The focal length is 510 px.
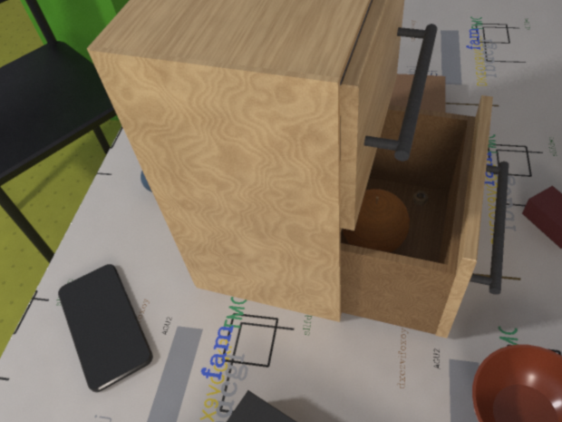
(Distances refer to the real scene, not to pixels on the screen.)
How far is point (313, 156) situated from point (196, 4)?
14.2cm

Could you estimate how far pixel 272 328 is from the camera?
22.45 inches

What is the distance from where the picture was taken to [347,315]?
57.1 centimetres

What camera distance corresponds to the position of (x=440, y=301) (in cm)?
48.7

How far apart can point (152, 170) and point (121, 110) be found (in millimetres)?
67

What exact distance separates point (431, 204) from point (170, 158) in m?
0.36

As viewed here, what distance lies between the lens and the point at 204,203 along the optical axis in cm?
46.1

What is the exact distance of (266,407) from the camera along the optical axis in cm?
47.6

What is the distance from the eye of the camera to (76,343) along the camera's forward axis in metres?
0.57

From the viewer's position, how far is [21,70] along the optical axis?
1471 millimetres

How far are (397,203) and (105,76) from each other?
33.6 cm

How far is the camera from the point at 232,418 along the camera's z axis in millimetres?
472

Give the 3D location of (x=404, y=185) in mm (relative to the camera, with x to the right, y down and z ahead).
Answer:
(163, -33, 668)

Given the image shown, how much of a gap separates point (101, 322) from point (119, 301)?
0.03 m

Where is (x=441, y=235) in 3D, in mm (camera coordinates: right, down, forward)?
(196, 30, 615)

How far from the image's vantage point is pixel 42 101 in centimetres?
137.5

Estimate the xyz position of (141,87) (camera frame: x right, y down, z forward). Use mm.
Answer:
(-99, -88, 366)
